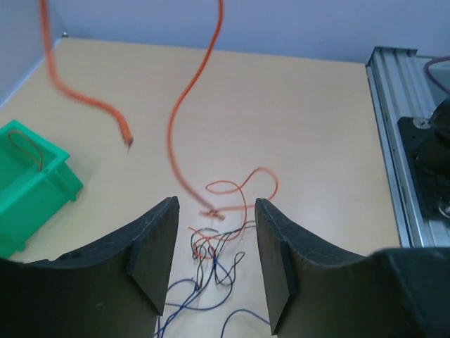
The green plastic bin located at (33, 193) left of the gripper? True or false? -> True.
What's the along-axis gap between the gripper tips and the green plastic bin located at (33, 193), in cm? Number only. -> 11.6
